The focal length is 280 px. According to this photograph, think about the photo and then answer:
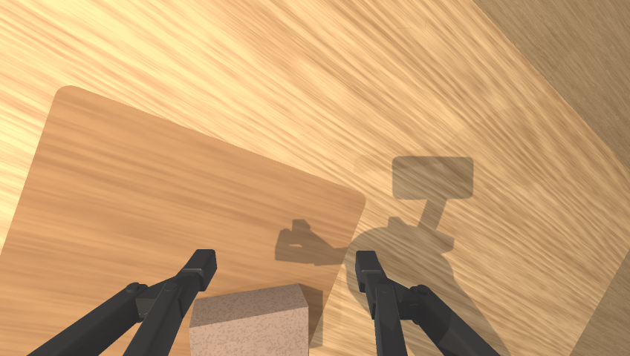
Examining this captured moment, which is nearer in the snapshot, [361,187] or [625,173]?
[361,187]

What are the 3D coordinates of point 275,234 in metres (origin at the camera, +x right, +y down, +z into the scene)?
(-0.039, 0.057, 0.278)

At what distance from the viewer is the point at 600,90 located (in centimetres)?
124.2

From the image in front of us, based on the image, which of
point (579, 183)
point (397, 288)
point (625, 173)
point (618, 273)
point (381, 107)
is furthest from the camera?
point (618, 273)

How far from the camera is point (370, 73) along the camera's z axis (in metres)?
0.281

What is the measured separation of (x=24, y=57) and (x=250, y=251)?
22.9 cm

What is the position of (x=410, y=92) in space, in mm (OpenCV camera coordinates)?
(101, -91, 297)

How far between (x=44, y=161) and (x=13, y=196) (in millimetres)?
35

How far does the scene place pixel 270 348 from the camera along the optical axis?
24.8 cm

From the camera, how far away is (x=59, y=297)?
0.764 ft

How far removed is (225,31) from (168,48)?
0.049m

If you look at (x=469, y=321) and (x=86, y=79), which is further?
(x=469, y=321)

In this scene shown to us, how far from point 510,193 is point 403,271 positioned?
0.571ft

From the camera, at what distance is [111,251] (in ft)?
0.783

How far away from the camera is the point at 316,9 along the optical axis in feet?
0.842

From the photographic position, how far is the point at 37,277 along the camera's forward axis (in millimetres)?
226

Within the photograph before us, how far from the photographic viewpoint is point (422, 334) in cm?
35.5

